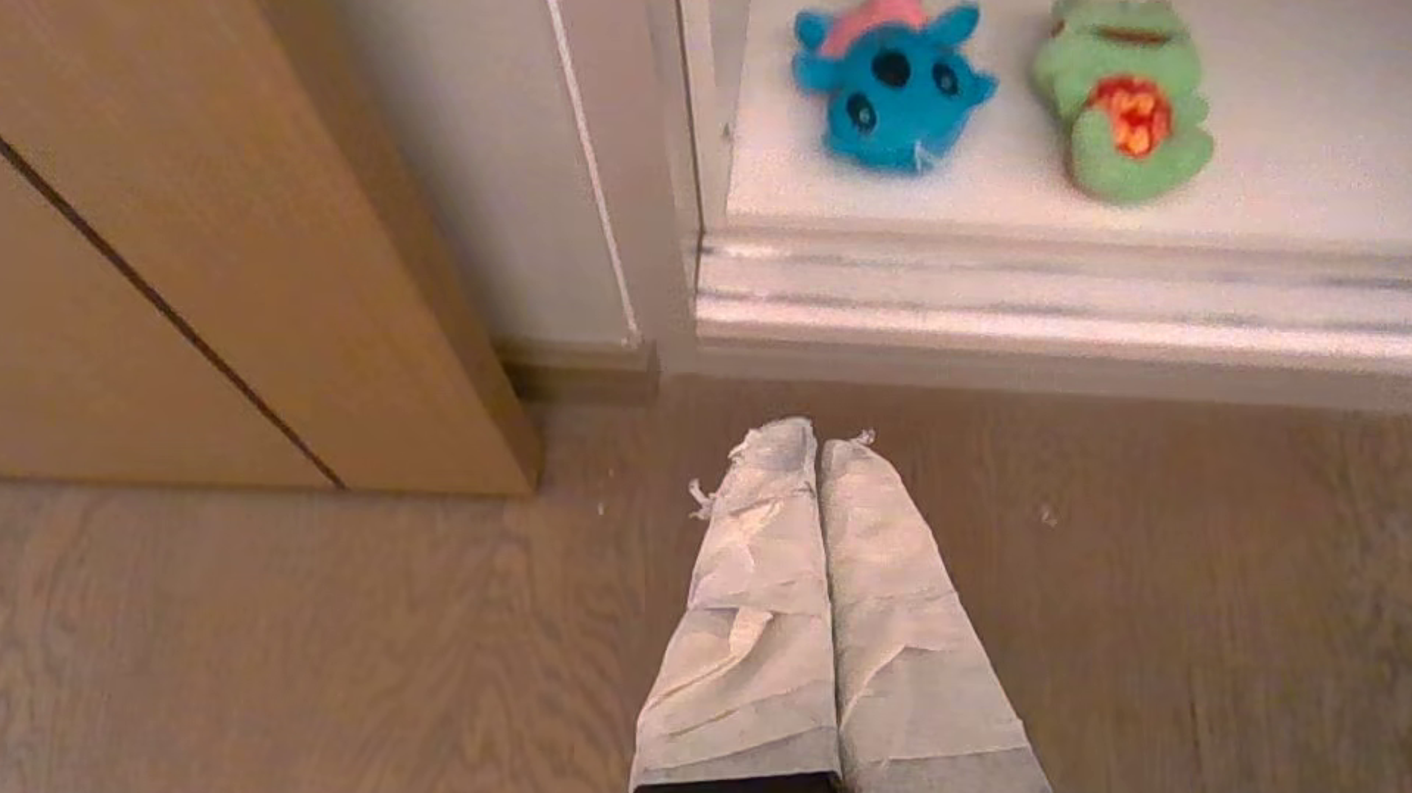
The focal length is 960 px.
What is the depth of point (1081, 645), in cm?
68.5
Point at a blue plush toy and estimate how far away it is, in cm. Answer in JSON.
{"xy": [882, 61], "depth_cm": 71.9}
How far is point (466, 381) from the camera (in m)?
0.58
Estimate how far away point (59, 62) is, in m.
0.37
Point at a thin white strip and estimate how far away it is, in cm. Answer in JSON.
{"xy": [574, 93], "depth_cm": 52.0}
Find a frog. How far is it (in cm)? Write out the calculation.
Position in the image: (1118, 56)
Edge pixels: (1056, 117), (1199, 60)
Size in the image = √((1199 − 1056)² + (117 − 60)²) = 154 px
Real size ≈ 11.1 cm
Depth = focal length × real size / size in the image = 960 × 11.1 / 154 = 69.2 cm
